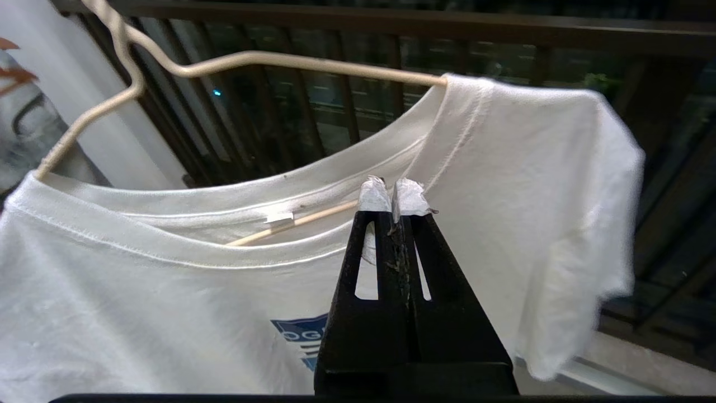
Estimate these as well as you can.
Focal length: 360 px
(1) Tell me the distance from the viewpoint to the point at (549,79).
Solution: 0.595 m
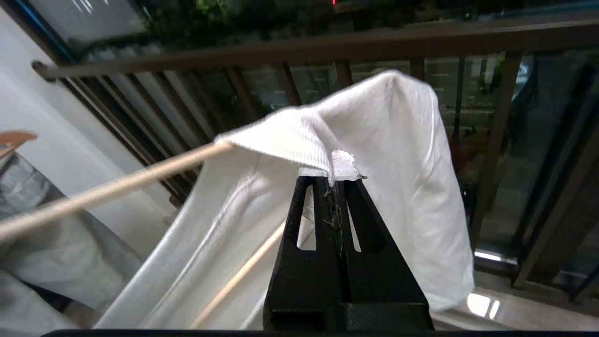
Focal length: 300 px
(2) Tell me the distance from the viewpoint to the point at (577,298).
Solution: 0.722 m
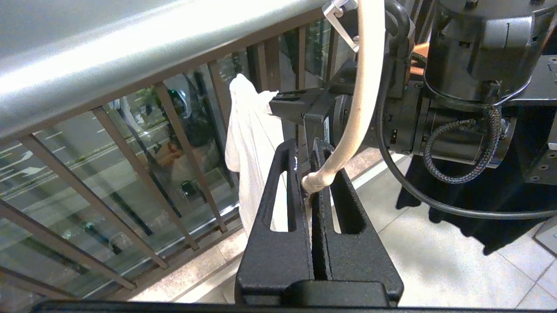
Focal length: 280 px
(3) Tell me the distance from the viewpoint to the point at (426,261).
Solution: 1.271 m
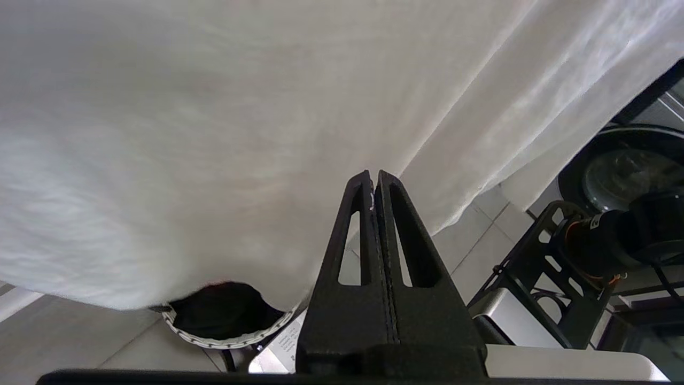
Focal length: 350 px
(4) Tell me the distance from the viewpoint to the point at (607,232).
Solution: 0.449 m
